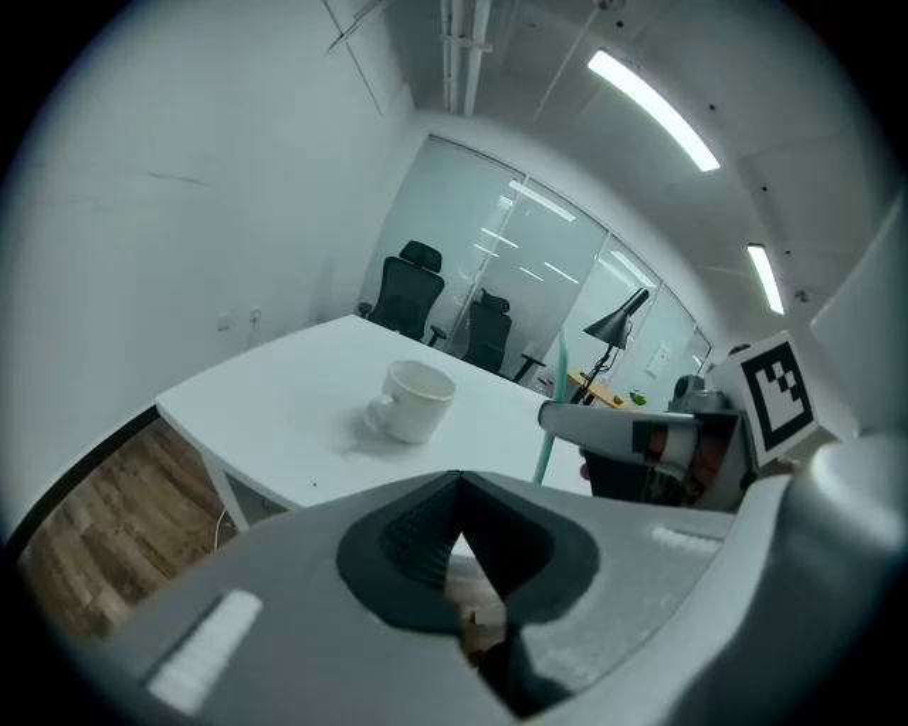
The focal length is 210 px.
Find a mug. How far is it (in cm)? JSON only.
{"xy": [412, 407], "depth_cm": 24.2}
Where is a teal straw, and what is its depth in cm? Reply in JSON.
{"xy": [562, 356], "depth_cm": 16.4}
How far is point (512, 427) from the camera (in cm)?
44.0
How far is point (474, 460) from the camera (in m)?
0.303
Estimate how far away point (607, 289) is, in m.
1.983
